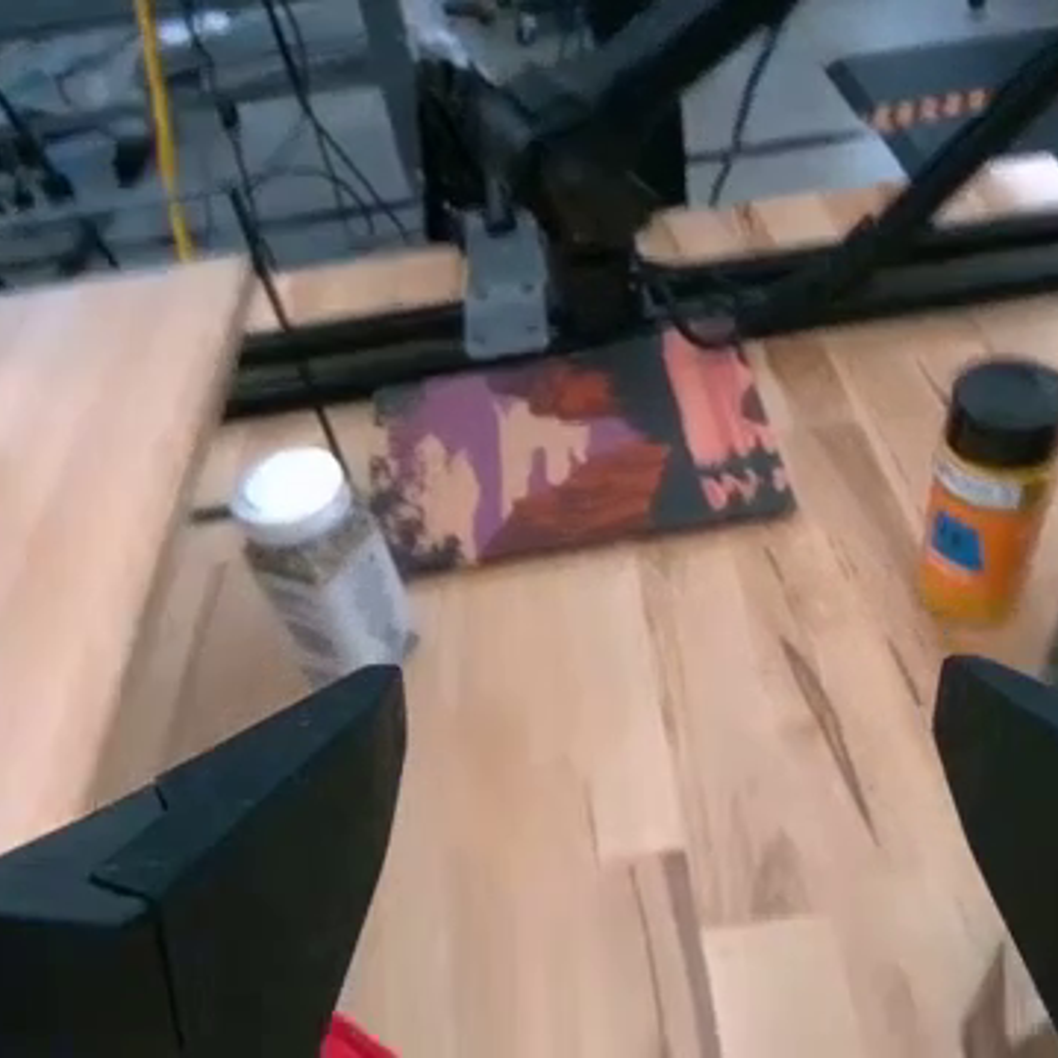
Query: Could a parallel gripper set to 2.6 cm close around the orange bottle at (1012, 398)? Format: JSON
Result: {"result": false}
Query: Estimate the distance from the camera to the orange bottle at (1012, 398). In cm, please. Format: JSON
Result: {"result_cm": 34.9}
